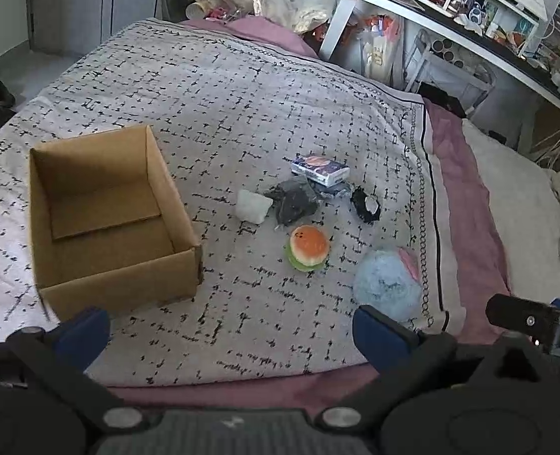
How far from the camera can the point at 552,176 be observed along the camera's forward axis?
901 mm

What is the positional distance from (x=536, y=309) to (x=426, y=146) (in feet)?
2.231

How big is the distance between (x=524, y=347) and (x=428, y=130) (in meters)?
0.824

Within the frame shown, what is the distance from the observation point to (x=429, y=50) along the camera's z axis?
1.078 metres

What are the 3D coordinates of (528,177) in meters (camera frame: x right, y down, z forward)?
(0.683, -0.130, 0.849)

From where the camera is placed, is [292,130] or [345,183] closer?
[345,183]

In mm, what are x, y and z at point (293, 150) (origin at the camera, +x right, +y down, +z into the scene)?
(23, -125, 600)

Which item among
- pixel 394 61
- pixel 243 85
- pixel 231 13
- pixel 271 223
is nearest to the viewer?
pixel 271 223

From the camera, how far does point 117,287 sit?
30.7cm

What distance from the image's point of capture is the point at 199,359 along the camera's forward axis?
35.2 cm

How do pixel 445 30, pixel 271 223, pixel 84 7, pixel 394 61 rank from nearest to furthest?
pixel 271 223, pixel 445 30, pixel 394 61, pixel 84 7

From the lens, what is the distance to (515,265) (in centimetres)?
60.8

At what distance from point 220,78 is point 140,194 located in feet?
1.193

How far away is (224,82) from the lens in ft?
2.316

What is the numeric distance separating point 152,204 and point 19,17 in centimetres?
164.0

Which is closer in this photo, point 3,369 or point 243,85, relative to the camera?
point 3,369

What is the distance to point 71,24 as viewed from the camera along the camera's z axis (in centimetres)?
134.2

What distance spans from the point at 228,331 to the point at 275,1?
101.6 cm

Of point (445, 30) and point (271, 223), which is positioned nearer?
point (271, 223)

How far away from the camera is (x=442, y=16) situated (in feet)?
2.820

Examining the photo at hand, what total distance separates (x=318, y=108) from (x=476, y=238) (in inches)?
15.13

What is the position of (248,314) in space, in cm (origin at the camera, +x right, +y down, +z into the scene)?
(-3.3, 9.4, 39.8)

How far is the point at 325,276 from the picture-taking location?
0.461m
